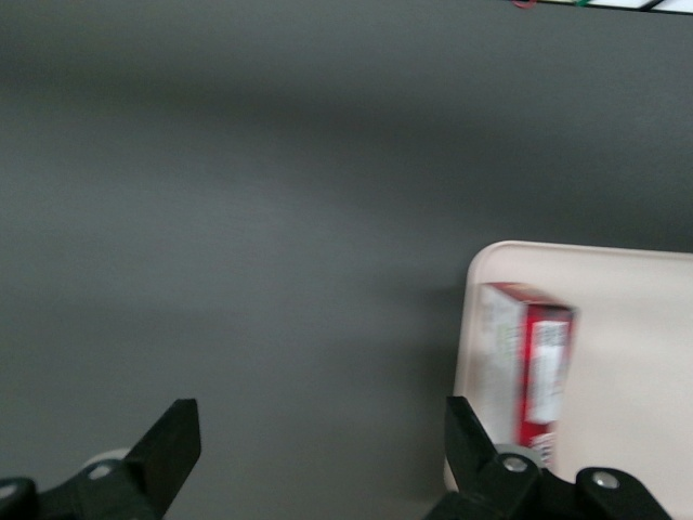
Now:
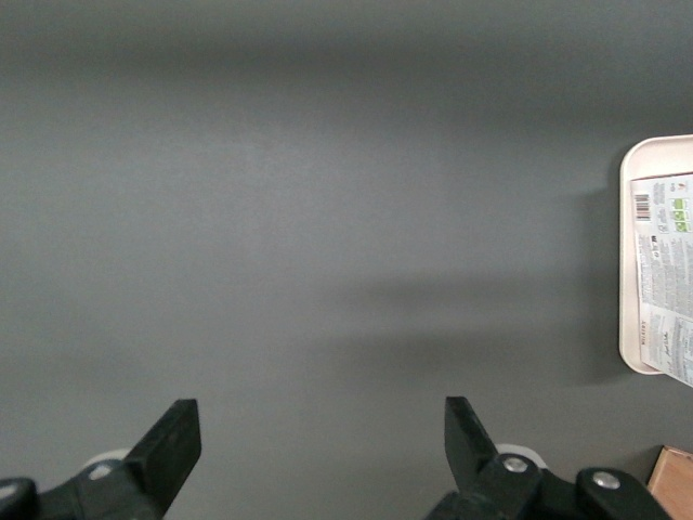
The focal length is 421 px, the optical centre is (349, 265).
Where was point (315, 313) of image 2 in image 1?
[113, 367]
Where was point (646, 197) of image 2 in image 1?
[492, 306]
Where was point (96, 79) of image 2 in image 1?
out of view
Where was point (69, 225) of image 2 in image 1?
out of view
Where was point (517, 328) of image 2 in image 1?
[330, 425]
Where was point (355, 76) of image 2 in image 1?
[182, 119]
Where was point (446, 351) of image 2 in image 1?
[249, 435]
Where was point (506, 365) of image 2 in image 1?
[314, 463]
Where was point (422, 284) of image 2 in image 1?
[230, 357]
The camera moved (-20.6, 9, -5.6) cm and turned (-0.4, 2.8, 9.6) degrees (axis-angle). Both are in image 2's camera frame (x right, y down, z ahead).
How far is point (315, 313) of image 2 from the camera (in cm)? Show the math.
Match in image 1: (113, 367)
Lens distortion: small
Corrected for the turn = (113, 367) rotated by (0.4, -2.8, -9.6) degrees = (107, 407)
Shift in x = 107 - 315 = -208 px
Pixels from centre = 107 - 349 = -242 px
Depth = (focal length * move right - pixels from centre * move ahead) / shift = (421 * (-20.6) - (-242) * (-5.6)) / (-208) = (-8672.6 - 1355.2) / (-208) = -10027.8 / (-208) = 48.2 cm
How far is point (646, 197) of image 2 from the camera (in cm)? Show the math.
Match in image 1: (492, 306)
Lens distortion: small
Corrected for the turn = (492, 306) rotated by (0.4, -2.8, -9.6) degrees = (474, 280)
Shift in x = 474 - 646 = -172 px
Pixels from centre = 474 - 349 = 125 px
Depth = (focal length * move right - pixels from centre * move ahead) / shift = (421 * (-20.6) - 125 * (-5.6)) / (-172) = (-8672.6 - (-700)) / (-172) = -7972.6 / (-172) = 46.4 cm
